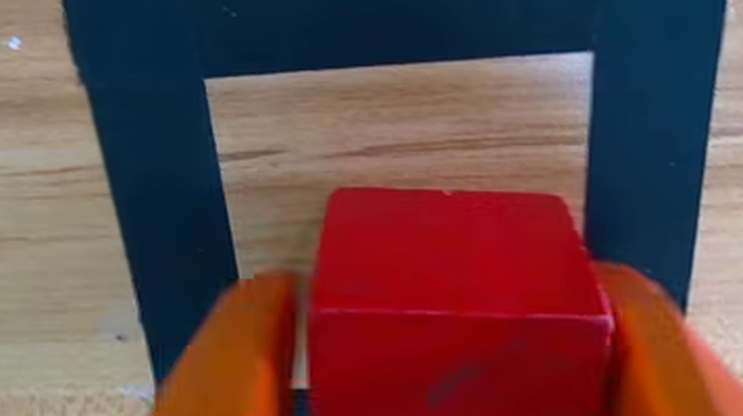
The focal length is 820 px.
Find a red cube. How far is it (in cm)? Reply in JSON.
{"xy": [458, 313], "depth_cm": 10.7}
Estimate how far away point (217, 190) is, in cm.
14.2
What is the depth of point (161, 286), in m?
0.15
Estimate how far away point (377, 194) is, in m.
0.14
